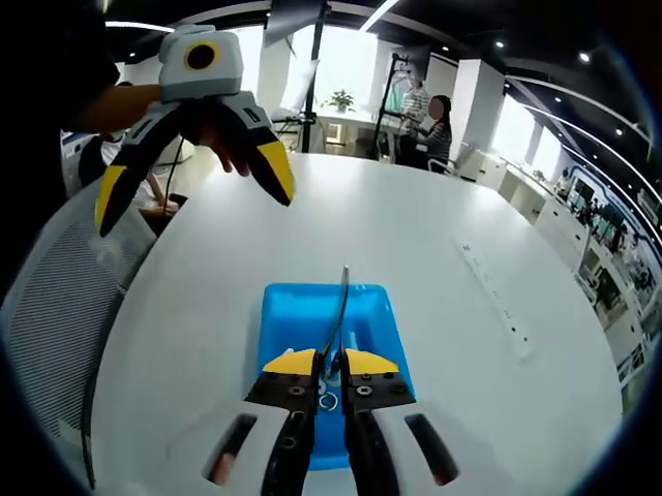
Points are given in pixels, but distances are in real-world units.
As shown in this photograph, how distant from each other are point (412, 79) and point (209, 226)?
73.24 inches

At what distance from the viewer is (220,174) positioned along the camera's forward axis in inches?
20.20

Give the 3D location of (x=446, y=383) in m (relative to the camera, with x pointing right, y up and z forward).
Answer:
(0.129, -0.149, 0.191)

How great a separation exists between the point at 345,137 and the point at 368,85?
3.923ft

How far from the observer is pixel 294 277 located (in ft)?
0.94

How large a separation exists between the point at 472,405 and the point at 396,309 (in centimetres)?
16.4

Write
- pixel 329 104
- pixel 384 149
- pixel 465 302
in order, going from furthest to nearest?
pixel 329 104 > pixel 384 149 > pixel 465 302

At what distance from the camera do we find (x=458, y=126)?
3047 millimetres

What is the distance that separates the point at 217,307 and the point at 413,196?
1.690 feet

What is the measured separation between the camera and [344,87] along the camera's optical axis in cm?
272.2

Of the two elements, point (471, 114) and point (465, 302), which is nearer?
point (465, 302)

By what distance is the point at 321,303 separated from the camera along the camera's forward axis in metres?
0.23

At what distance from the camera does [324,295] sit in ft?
0.72

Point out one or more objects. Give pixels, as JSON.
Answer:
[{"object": "tweezers", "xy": [339, 318]}]

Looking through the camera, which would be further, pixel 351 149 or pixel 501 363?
pixel 351 149

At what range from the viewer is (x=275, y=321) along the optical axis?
0.23 m

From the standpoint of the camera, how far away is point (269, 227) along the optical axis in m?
0.36

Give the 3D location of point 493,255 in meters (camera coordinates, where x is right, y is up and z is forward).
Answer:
(0.363, -0.006, 0.396)
